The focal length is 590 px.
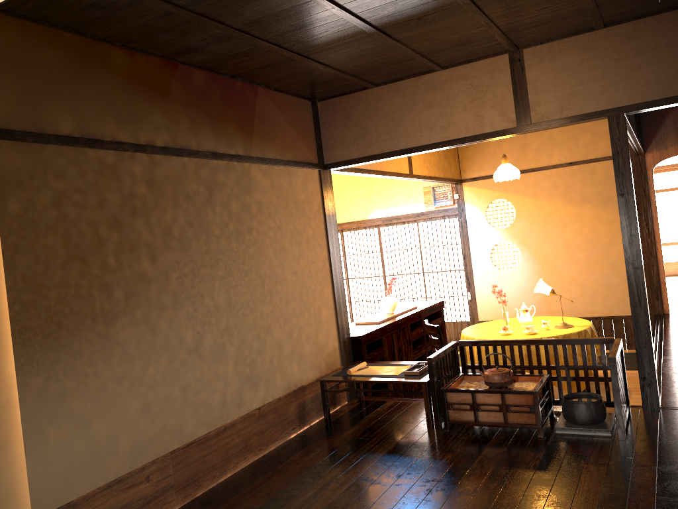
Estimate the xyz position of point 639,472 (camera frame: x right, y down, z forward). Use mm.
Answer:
(1559, 1218, 3040)

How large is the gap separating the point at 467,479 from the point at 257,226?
7.03 feet

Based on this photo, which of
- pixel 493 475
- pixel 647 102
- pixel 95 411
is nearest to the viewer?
pixel 95 411

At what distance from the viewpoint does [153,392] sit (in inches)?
127

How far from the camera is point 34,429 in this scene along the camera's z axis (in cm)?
262

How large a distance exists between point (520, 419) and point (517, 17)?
8.24 feet

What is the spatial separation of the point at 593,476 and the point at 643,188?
5.29 metres

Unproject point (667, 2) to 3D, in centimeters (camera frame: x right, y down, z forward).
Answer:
(204, -146, 364)

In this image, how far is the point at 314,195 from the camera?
4921mm

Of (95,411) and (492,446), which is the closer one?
(95,411)

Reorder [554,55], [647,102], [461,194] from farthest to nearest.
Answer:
[461,194], [554,55], [647,102]

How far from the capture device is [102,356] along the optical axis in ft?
9.75

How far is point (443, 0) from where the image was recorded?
3.20 m

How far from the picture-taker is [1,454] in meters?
2.55

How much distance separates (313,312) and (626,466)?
2.44 meters

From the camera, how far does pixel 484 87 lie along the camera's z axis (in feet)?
14.4

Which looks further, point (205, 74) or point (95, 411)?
point (205, 74)

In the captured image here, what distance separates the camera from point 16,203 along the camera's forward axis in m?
2.66

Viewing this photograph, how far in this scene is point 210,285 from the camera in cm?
371

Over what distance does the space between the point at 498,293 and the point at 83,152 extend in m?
4.64

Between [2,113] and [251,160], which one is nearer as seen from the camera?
[2,113]

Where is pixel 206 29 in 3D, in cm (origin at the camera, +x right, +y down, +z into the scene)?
(-73, -113, 321)

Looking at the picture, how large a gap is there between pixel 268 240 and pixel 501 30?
7.01ft
